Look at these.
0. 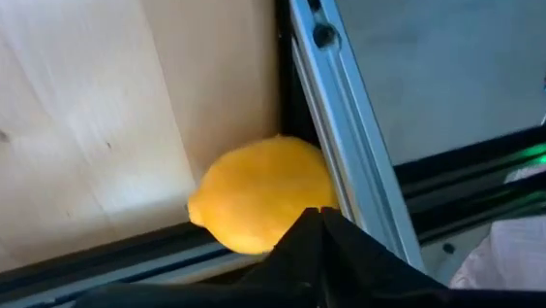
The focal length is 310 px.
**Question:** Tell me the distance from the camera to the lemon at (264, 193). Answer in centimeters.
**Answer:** Roughly 13.2 cm

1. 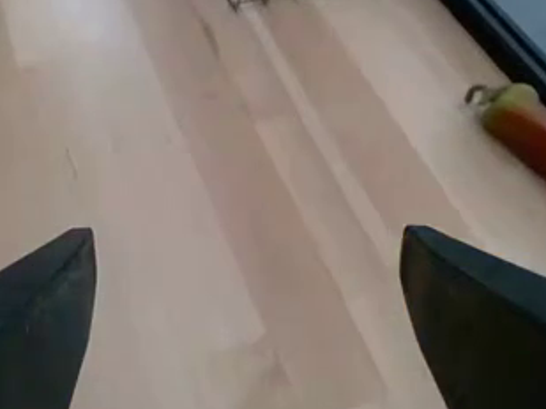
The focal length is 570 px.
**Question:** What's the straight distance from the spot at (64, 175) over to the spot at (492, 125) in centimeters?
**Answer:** Roughly 27.8 cm

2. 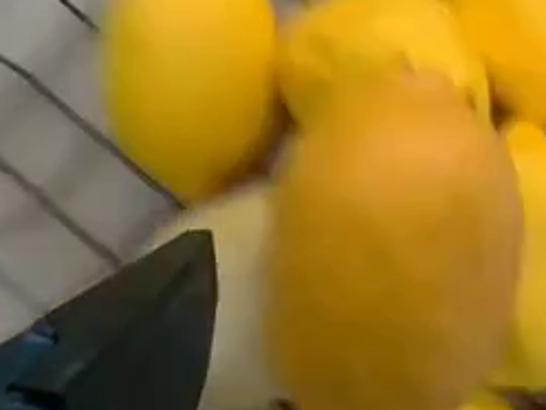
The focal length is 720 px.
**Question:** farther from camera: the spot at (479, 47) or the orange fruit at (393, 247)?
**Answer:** The spot at (479, 47)

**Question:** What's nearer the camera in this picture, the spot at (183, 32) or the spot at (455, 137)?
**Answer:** The spot at (455, 137)

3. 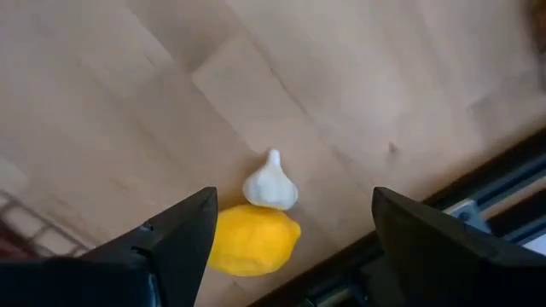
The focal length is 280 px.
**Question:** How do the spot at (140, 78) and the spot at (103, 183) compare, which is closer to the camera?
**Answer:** The spot at (140, 78)

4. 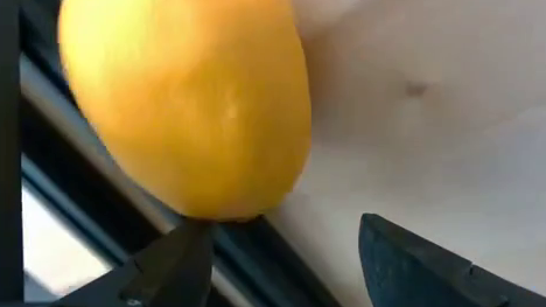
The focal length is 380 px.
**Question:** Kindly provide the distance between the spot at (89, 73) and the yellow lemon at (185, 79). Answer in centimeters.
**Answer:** Roughly 2.3 cm

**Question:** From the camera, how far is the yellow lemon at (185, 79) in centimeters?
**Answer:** Roughly 8.1 cm

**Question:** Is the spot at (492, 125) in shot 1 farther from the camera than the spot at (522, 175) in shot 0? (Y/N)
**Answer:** Y

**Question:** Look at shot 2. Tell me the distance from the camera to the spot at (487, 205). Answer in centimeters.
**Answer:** Roughly 12.5 cm

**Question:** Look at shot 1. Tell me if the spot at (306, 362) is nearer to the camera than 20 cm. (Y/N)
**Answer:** N

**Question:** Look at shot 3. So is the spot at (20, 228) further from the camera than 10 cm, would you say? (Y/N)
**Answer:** Y

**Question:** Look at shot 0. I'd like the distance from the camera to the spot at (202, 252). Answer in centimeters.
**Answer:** Roughly 17.7 cm

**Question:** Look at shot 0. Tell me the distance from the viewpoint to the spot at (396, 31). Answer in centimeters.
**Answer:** Roughly 15.7 cm

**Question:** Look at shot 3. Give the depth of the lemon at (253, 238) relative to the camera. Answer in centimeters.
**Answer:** Roughly 17.9 cm

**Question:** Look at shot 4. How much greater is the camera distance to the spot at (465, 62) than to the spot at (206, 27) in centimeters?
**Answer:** Roughly 2.7 cm

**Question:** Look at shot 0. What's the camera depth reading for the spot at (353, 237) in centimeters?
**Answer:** Roughly 7.7 cm

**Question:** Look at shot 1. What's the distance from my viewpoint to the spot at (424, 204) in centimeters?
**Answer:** Roughly 36.7 cm

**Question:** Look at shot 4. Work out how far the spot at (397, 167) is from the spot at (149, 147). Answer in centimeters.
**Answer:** Roughly 8.6 cm

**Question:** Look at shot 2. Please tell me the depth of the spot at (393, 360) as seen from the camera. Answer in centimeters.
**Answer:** Roughly 12.9 cm

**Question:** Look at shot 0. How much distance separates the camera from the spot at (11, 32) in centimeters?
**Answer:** Roughly 11.4 cm

